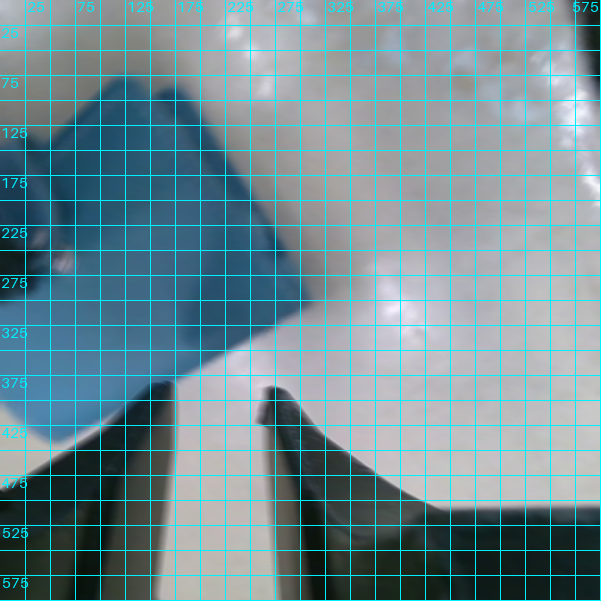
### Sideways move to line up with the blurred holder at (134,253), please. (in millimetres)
Left: 24 millimeters

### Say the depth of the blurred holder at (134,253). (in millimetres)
156 millimeters

